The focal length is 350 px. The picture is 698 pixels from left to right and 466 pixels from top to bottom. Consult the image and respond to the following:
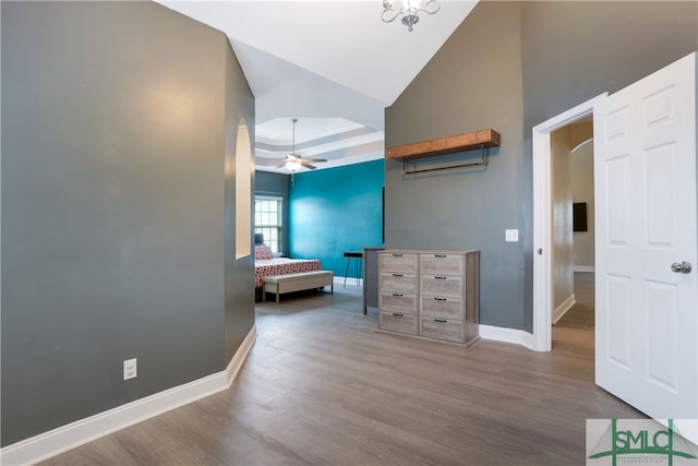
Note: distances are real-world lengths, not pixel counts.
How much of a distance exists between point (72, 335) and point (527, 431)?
248cm

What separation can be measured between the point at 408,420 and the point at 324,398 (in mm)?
575

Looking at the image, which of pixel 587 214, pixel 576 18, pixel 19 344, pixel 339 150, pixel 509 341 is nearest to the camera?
pixel 19 344

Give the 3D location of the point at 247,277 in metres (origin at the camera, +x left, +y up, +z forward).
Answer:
(0.98, -0.43, 3.36)

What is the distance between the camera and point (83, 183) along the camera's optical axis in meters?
1.86

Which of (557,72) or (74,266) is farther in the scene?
(557,72)

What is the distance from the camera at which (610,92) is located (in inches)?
94.7

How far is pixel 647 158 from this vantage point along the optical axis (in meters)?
2.04

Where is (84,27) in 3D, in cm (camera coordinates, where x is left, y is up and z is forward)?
(143, 111, 188)

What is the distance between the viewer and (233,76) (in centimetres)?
279

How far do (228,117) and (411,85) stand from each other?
2.40m

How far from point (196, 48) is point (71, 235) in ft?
4.76

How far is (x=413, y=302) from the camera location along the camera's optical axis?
3.63m

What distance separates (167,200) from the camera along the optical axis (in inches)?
86.6

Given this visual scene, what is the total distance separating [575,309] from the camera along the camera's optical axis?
4.99 meters

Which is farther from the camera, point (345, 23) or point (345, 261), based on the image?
point (345, 261)

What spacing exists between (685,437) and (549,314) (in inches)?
58.4

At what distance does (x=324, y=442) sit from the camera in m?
1.81

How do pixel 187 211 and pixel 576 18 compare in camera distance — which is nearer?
pixel 187 211

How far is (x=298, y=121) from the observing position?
6.32 m

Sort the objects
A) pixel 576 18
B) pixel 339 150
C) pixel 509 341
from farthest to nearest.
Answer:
pixel 339 150 → pixel 509 341 → pixel 576 18

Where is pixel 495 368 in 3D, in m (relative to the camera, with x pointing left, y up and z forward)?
(-1.18, -1.09, 2.80)

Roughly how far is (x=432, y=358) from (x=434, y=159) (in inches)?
85.2
